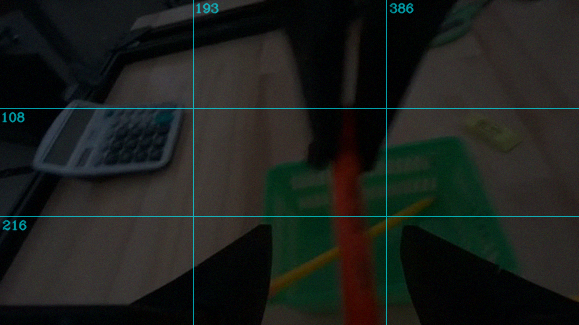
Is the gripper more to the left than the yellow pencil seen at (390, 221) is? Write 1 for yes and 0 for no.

1

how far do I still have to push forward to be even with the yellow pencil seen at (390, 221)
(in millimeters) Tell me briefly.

I'd say 141 millimeters.

